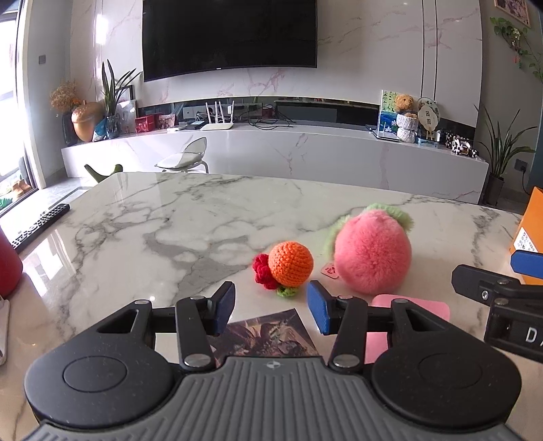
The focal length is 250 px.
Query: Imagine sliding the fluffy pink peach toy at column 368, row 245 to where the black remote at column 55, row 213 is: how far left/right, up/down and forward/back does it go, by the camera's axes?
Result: 50.4 centimetres left, 4.2 centimetres up, 14.3 centimetres forward.
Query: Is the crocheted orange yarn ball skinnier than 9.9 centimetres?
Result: Yes.
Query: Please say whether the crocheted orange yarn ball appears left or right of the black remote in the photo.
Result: Right.
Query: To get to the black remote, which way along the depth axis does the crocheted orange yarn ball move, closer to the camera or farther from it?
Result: Farther.
